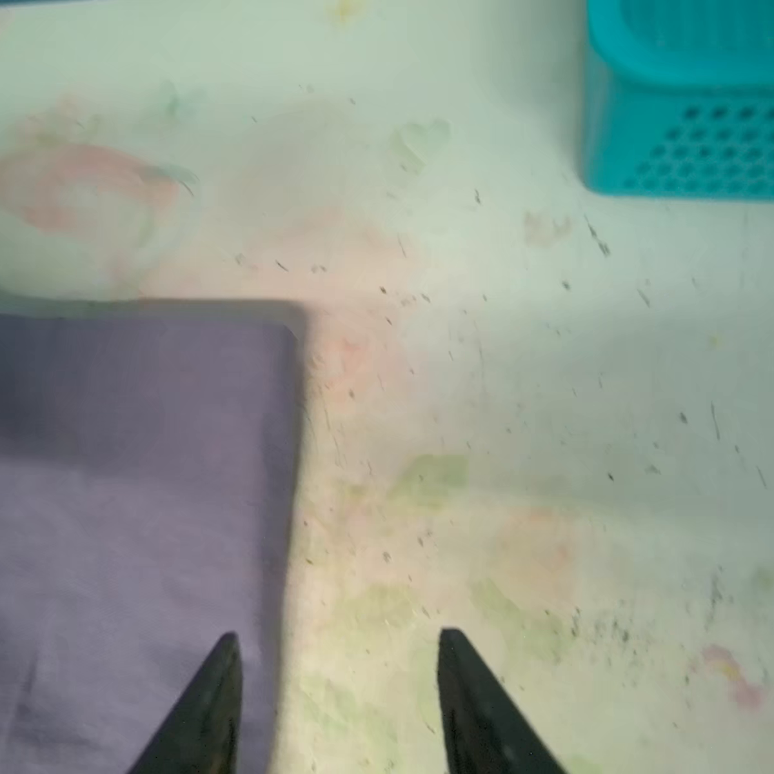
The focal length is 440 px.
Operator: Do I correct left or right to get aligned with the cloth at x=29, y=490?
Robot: Pretty sure it's left.
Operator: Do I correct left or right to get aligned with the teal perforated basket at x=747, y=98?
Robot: Pretty sure it's right.
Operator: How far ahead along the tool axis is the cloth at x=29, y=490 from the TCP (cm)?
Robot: Approx. 13.4cm.
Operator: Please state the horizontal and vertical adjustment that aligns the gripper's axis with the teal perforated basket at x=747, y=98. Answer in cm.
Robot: Move 17.2cm right and 11.2cm up.
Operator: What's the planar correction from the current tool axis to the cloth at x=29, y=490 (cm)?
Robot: It's 17.1cm left and 6.5cm down in the gripper's frame.
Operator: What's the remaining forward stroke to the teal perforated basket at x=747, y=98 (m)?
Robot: I'd say 0.152m.
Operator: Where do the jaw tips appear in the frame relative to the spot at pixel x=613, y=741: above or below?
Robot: The jaw tips appear above the spot at pixel x=613, y=741 in the frame.
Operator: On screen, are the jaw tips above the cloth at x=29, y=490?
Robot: No.
